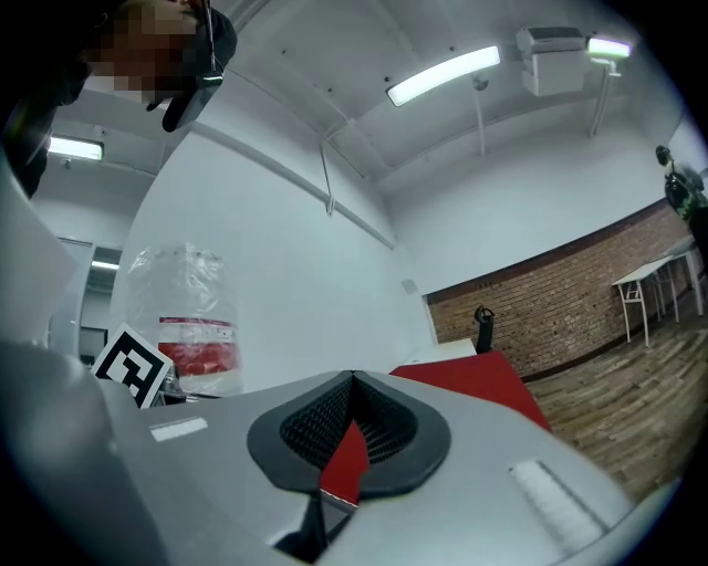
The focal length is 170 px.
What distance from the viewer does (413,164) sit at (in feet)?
6.037

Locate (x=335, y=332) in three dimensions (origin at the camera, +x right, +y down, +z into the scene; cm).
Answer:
(-10.5, 26.2, 89.7)

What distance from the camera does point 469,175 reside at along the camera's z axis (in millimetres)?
1695

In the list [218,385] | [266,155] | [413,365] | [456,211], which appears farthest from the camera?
[456,211]

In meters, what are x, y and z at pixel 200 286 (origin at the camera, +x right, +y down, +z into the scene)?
(-0.289, 0.004, 0.249)

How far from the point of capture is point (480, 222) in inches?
64.24

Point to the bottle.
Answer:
(183,326)

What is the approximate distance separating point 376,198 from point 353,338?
1865 millimetres

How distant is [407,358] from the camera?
151.4cm

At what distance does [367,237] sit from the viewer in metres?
1.626

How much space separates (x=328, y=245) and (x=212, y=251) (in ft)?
2.233

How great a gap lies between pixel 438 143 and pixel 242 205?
2312 mm

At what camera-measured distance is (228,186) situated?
593 millimetres

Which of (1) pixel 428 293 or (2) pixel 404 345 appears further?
(1) pixel 428 293

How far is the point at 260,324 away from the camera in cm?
58.4

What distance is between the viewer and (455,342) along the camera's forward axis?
5.339 ft

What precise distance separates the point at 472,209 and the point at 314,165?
1828mm

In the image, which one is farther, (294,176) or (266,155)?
(294,176)
